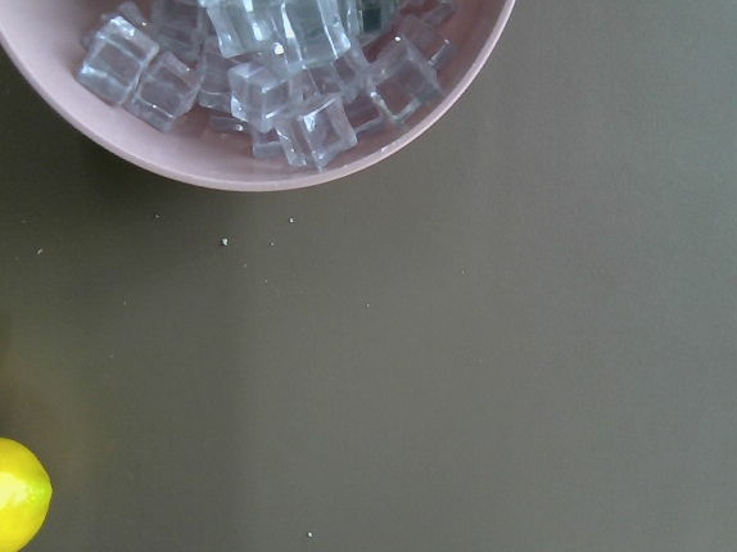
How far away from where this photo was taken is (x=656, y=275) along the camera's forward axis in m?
0.324

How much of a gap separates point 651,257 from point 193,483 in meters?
0.286

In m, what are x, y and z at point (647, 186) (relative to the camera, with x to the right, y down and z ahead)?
(0.149, -0.048, 0.316)

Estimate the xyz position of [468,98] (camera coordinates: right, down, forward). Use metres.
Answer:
(0.052, -0.092, 0.306)

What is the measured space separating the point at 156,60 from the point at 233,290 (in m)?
0.126

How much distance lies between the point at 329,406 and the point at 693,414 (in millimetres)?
208

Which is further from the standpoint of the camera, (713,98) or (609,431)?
(609,431)

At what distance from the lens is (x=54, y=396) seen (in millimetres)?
332

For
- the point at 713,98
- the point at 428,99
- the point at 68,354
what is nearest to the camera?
the point at 428,99

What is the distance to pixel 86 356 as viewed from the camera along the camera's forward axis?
32.8 centimetres

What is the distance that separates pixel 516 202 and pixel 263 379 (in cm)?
16.9

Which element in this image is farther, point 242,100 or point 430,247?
point 430,247

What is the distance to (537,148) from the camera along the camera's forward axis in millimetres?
311

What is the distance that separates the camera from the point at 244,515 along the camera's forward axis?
0.347 metres

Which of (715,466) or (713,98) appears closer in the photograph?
(713,98)

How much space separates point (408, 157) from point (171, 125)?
12.0 cm

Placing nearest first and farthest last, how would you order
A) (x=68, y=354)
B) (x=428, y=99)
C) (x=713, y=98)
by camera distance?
(x=428, y=99), (x=713, y=98), (x=68, y=354)

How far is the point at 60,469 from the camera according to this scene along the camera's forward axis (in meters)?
0.340

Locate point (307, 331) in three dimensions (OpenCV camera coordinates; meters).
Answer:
(-0.034, 0.031, 0.328)

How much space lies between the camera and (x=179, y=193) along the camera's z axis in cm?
31.3

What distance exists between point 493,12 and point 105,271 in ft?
0.768

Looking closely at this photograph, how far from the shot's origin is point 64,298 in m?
0.323

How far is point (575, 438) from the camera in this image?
0.341 meters
